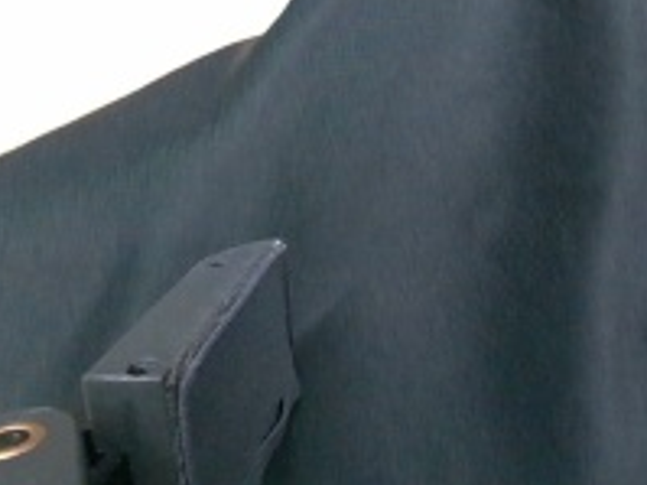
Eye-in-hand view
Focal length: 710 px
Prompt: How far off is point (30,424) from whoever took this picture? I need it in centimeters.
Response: Estimated at 7.3 centimeters.

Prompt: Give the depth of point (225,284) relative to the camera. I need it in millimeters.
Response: It's 91 millimeters away.

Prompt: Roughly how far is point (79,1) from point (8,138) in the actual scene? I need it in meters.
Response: I'd say 0.050 meters.

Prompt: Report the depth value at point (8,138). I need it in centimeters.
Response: I'd say 20.5 centimeters.

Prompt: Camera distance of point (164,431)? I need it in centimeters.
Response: Roughly 7.2 centimeters from the viewpoint.

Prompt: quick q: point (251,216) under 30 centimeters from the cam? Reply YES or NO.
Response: YES

